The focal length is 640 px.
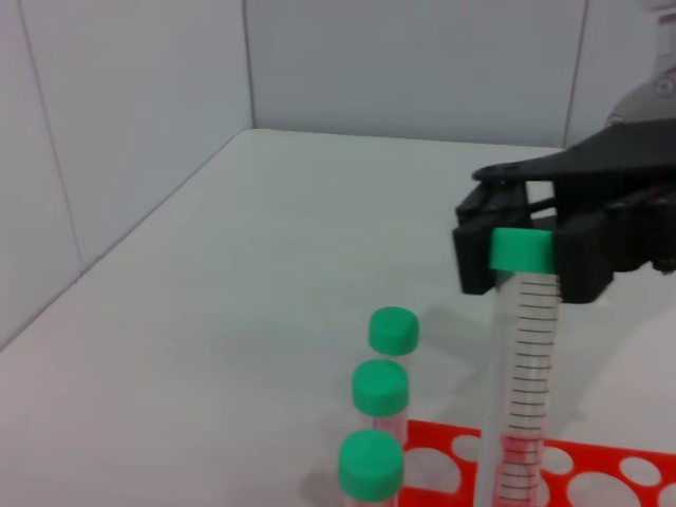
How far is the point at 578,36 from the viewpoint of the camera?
2.249 ft

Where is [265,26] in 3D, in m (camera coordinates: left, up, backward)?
(0.075, 0.264, -0.743)

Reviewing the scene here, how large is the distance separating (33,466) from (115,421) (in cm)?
4.6

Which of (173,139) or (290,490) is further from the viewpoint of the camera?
(173,139)

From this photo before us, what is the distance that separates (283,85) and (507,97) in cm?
26.0

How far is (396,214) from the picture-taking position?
0.587 metres

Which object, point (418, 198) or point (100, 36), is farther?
point (418, 198)

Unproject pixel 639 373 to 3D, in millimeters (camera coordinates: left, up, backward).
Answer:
(-192, -73, -404)

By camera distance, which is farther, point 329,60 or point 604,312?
point 329,60

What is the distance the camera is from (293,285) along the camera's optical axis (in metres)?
0.486

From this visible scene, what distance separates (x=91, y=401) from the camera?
0.377 meters

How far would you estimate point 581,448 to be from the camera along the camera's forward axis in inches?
11.41

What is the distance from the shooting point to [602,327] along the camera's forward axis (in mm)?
443

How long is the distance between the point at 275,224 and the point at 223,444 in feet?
0.840

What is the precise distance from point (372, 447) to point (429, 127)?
61.3 centimetres

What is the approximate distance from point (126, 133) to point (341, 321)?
0.242 m

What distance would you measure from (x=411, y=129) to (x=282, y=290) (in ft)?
1.200

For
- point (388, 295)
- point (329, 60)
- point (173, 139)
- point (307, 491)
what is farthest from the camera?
point (329, 60)

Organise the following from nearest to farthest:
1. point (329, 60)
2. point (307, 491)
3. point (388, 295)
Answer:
point (307, 491)
point (388, 295)
point (329, 60)

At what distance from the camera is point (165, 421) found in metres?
0.364

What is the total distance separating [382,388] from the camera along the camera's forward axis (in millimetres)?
221

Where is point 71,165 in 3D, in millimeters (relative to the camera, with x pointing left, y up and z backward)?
(186, 66, -464)

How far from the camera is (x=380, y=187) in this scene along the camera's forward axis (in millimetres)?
641
